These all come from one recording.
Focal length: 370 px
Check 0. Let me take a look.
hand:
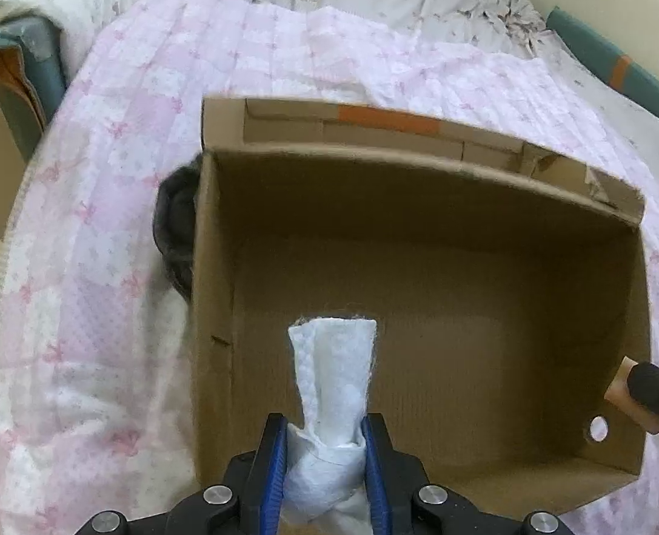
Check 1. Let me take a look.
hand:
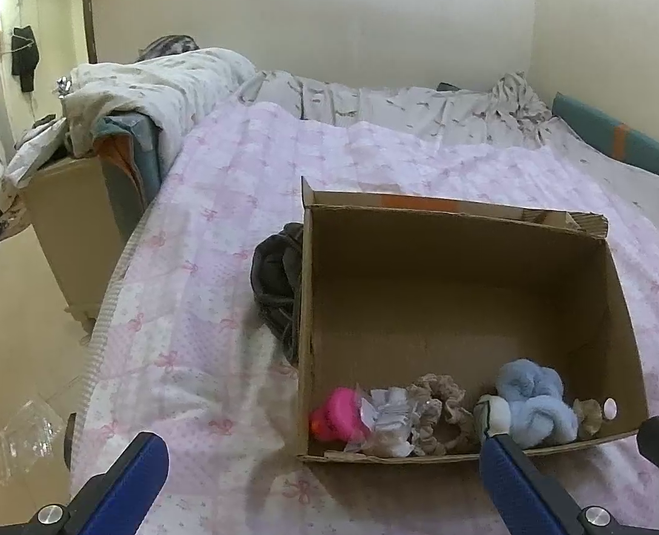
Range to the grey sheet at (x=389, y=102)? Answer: 115.7 cm.
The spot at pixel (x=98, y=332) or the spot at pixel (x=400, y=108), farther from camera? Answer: The spot at pixel (x=400, y=108).
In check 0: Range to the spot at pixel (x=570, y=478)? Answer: 18.8 cm.
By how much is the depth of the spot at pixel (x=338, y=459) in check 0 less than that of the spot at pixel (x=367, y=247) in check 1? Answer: 22.6 cm.
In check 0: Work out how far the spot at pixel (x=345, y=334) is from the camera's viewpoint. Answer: 10.9 cm.
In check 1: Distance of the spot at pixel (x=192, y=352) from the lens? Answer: 33.6 cm.
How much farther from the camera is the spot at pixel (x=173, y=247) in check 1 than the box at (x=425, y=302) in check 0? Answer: 18.4 cm.
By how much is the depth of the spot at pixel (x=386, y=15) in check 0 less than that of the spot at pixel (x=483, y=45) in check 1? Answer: 67.8 cm.
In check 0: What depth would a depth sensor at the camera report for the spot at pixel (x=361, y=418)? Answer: 10.9 cm.
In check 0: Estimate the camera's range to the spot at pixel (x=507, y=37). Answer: 102.2 cm.
